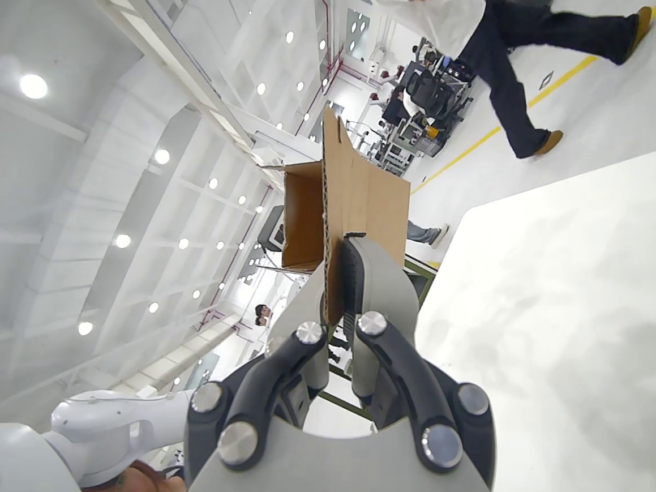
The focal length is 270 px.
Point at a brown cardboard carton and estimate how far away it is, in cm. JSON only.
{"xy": [334, 196], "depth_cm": 11.3}
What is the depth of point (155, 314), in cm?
492.4
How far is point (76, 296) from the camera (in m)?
3.563
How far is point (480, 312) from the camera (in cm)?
46.2
